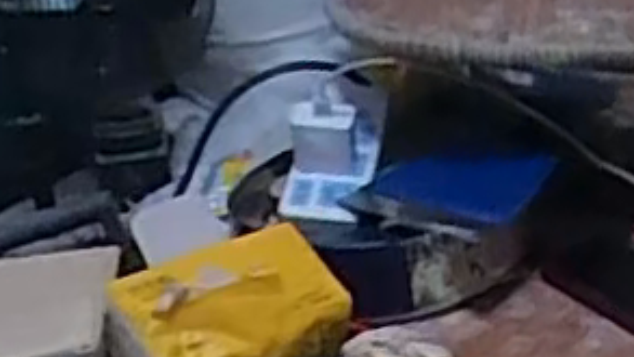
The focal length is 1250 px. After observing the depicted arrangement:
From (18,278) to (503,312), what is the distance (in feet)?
1.257

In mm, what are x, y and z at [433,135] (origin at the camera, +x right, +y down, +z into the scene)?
(104, -39, 1107)

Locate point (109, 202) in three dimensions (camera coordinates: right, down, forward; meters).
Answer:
(-0.191, 0.022, 1.179)

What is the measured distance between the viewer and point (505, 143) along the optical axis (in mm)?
1083

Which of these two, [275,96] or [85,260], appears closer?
[85,260]

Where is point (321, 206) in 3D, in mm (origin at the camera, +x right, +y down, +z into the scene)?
(4, 24, 1079)

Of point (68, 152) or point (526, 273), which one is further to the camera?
point (68, 152)

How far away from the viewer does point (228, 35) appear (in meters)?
1.341

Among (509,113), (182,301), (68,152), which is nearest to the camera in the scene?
(182,301)

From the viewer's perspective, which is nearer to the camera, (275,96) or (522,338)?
(522,338)

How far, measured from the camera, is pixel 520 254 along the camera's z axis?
3.322ft

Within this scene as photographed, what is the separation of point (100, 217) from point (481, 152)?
0.355m

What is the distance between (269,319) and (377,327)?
0.296 feet

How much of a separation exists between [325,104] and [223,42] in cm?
31.2

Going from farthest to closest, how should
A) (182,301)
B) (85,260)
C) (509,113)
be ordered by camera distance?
(509,113) → (85,260) → (182,301)

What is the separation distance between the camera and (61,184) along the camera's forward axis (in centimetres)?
132.4

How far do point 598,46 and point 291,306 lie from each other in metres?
0.298

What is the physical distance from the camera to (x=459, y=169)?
3.467 ft

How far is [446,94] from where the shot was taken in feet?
3.633

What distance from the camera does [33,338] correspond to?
0.903 metres

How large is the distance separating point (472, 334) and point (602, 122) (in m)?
0.216

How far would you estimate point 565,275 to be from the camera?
1040 mm

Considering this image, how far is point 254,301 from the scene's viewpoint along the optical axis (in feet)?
2.945
